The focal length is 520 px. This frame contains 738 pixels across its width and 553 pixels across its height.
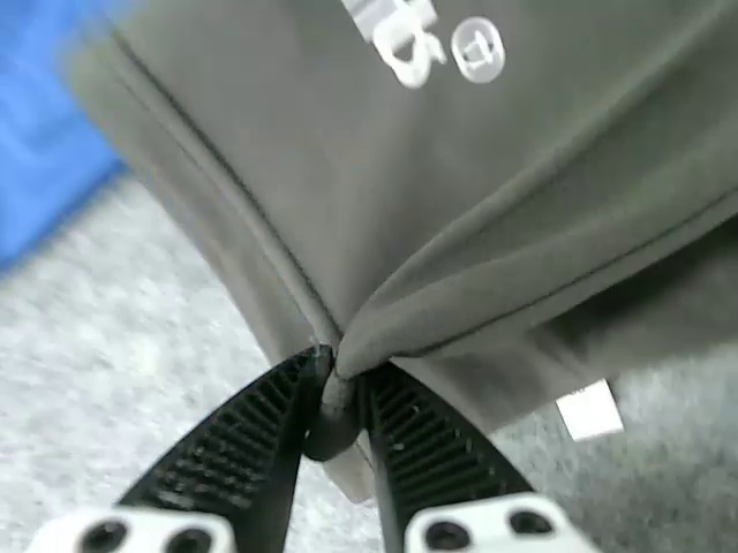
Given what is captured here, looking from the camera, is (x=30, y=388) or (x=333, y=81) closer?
(x=333, y=81)

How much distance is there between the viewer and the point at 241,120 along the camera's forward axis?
0.489 ft

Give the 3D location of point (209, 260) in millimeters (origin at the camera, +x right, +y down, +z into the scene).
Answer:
(-45, -3, 160)

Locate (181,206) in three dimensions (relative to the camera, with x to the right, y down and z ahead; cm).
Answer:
(-5.1, -1.9, 15.5)

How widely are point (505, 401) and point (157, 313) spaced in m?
0.113

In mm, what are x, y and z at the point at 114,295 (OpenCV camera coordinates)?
(-81, 8, 176)

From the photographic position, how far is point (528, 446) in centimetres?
15.5

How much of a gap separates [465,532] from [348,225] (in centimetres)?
9.1

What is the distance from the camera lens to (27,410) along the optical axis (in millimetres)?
188

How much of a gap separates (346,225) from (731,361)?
4.34 inches

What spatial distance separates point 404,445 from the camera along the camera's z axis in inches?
3.79

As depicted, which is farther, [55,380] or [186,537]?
[55,380]

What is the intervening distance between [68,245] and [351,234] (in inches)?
3.92

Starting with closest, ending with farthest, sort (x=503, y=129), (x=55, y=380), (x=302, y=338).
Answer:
(x=503, y=129) < (x=302, y=338) < (x=55, y=380)

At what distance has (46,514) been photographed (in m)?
0.192

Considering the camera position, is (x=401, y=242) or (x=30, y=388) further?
(x=30, y=388)

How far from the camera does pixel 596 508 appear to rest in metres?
0.154

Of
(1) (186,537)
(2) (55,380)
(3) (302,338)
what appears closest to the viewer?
(1) (186,537)

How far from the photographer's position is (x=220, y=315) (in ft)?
0.556

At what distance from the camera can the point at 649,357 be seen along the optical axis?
0.140 m

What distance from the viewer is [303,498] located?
172mm

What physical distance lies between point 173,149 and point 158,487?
10.0 centimetres
